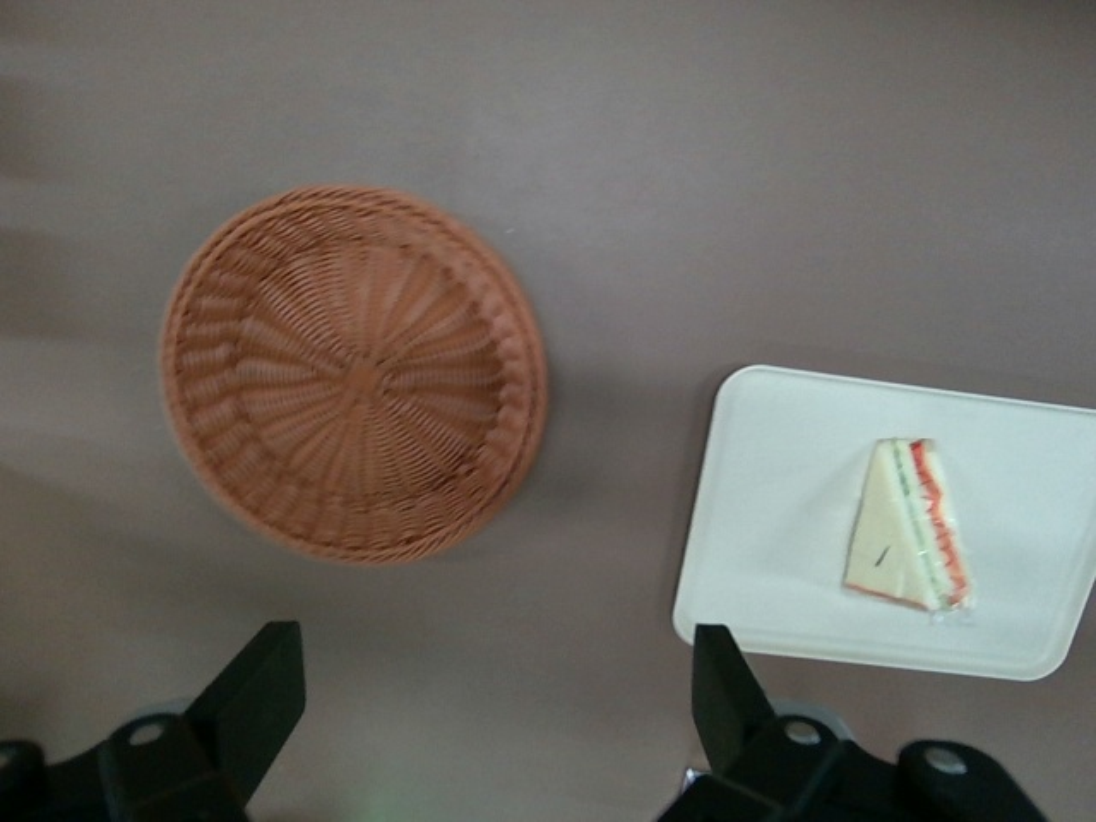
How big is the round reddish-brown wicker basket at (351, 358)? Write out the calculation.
Physical size ≈ 28.9 cm
Edge pixels: (163, 375), (545, 375)
Size in the image = 545 - 163 = 382 px
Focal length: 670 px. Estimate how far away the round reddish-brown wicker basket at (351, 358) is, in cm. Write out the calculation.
Depth = focal length × physical size / size in the image = 670 × 28.9 / 382 = 50.7 cm
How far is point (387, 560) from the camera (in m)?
0.537
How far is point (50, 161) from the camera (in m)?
0.515
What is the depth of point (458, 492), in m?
0.550
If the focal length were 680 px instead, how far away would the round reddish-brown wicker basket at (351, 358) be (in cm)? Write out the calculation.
Depth = focal length × physical size / size in the image = 680 × 28.9 / 382 = 51.4 cm
